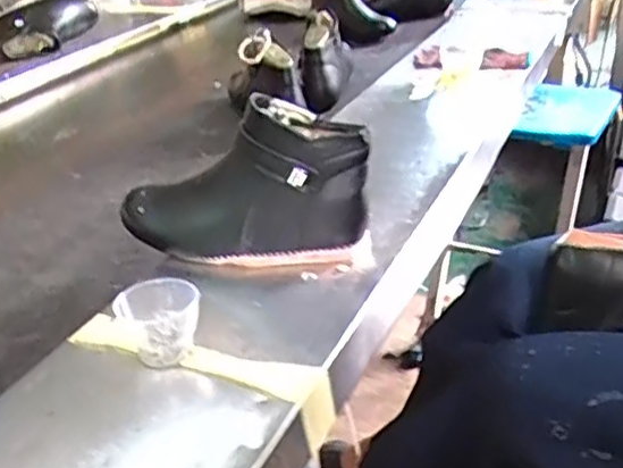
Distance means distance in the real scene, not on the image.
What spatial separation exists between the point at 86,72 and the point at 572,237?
42.87 inches

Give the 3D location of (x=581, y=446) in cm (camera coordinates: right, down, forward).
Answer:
(27.6, 21.8, 73.8)

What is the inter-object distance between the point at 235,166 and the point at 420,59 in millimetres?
639

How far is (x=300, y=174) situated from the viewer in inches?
25.80

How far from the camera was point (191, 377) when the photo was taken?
0.56 m

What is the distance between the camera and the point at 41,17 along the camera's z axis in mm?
1448

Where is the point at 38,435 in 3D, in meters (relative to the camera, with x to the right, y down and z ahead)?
(-0.192, 0.141, 0.510)

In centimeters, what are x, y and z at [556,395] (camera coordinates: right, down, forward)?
(24.7, 16.3, 72.6)

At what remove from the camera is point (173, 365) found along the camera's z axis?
568 millimetres

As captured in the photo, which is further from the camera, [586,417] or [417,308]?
[417,308]

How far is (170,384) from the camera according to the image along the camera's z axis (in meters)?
0.56

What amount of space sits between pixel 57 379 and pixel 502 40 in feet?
5.05

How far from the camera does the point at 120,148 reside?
1.06m

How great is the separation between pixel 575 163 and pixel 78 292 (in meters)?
0.91

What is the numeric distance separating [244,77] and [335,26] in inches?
6.69

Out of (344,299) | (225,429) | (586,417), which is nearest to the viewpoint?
(225,429)

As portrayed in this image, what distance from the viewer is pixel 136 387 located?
55.7 centimetres

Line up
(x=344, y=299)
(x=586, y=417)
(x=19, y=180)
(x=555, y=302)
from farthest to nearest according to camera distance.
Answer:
(x=19, y=180) > (x=555, y=302) > (x=586, y=417) > (x=344, y=299)

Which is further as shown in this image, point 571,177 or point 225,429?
point 571,177

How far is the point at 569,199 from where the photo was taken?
1.47 m

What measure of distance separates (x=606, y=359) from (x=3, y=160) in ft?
2.81

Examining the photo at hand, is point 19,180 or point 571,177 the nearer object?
point 19,180

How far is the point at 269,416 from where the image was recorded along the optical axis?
1.667 feet
